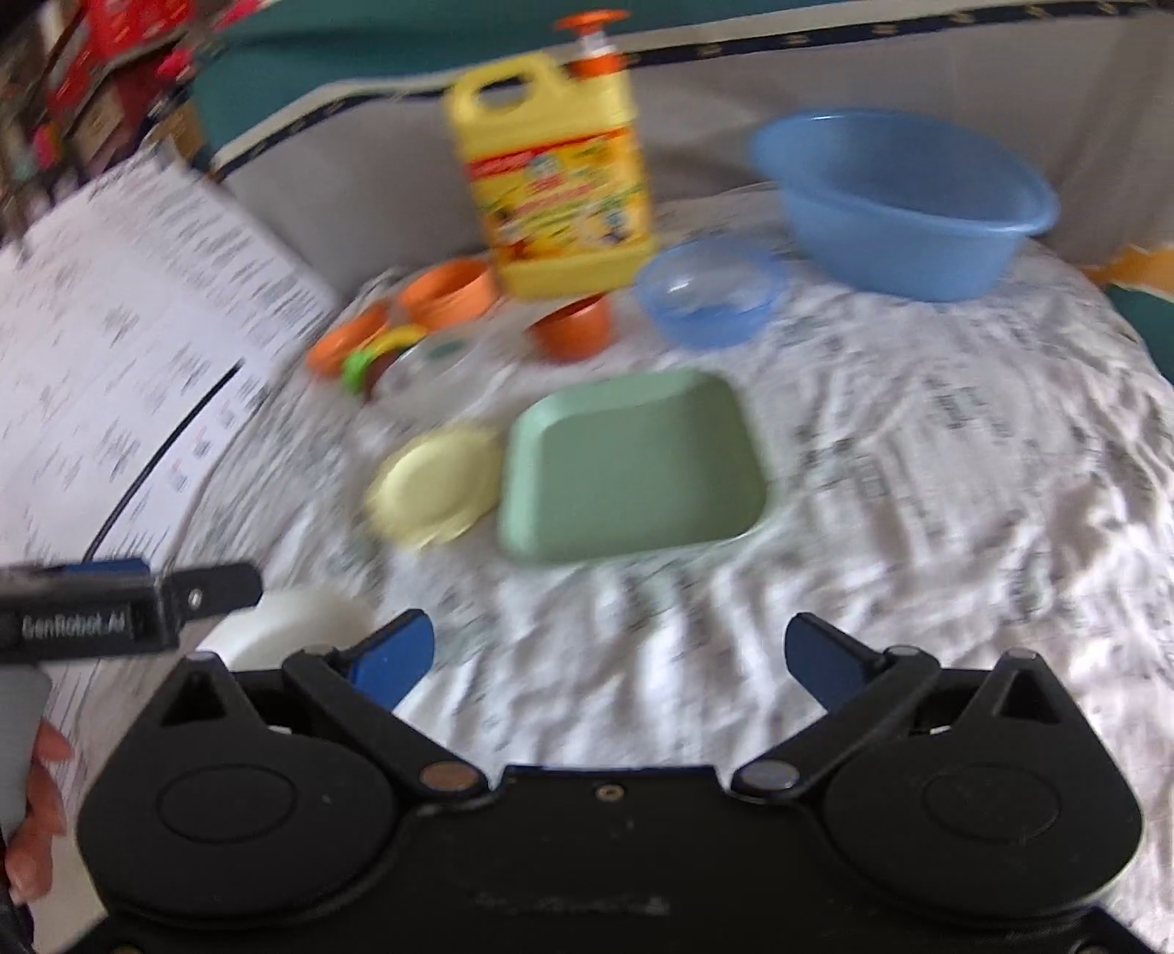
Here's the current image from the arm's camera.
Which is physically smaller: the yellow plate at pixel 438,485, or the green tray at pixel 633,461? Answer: yellow plate
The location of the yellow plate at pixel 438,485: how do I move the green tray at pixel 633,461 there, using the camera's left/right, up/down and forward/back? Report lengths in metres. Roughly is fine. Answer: left by 0.12, down by 0.01 and forward by 0.02
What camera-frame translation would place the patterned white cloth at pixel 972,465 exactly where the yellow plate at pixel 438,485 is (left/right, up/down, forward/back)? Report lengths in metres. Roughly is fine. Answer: left by 0.31, down by 0.01 and forward by 0.08
